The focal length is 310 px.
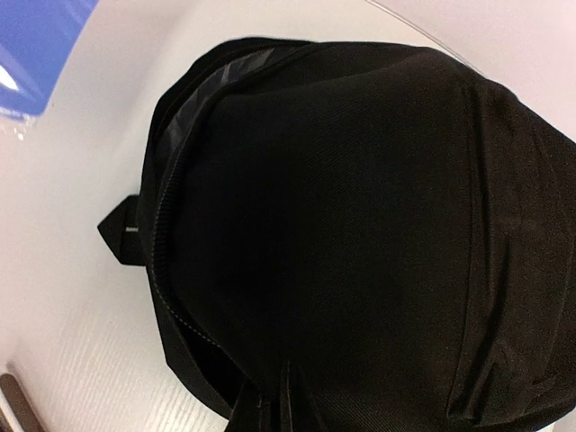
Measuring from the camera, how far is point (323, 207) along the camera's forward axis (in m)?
0.143

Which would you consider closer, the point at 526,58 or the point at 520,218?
the point at 520,218

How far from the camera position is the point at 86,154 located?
22.9cm

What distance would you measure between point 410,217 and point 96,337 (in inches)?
9.05

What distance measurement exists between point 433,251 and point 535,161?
0.123m

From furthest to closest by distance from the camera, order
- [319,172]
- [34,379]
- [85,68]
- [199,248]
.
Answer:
[85,68], [34,379], [319,172], [199,248]

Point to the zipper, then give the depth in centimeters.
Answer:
[163,226], 12.3 centimeters

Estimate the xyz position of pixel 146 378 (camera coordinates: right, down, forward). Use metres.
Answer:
(-0.101, 0.121, 0.195)

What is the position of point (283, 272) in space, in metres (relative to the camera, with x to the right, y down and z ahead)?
(0.001, 0.024, 0.130)

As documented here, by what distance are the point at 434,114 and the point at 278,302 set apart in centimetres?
14.2

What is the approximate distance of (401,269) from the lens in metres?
0.146

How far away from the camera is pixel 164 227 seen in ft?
0.404

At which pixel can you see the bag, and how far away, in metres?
(360, 226), 0.145 metres

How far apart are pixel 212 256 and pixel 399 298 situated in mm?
91

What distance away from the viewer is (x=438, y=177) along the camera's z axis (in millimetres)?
161

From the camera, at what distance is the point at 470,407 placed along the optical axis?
130 millimetres

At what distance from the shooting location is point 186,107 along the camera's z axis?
16.1cm

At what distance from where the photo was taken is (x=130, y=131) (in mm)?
244

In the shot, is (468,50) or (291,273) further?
(468,50)
